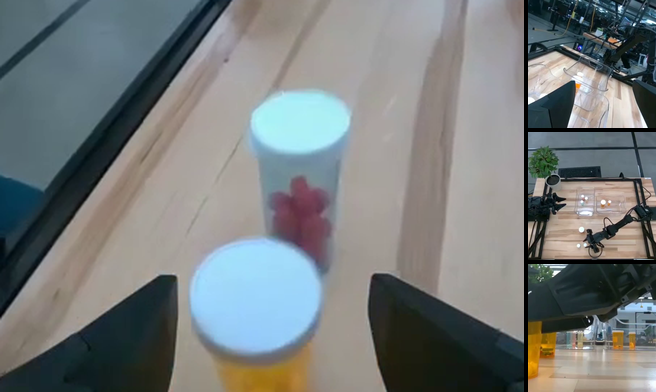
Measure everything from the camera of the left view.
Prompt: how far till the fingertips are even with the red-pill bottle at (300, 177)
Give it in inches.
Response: approx. 0.8 in

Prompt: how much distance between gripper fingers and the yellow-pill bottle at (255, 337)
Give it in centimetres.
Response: approx. 2.6 cm

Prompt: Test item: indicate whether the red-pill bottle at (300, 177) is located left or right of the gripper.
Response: right

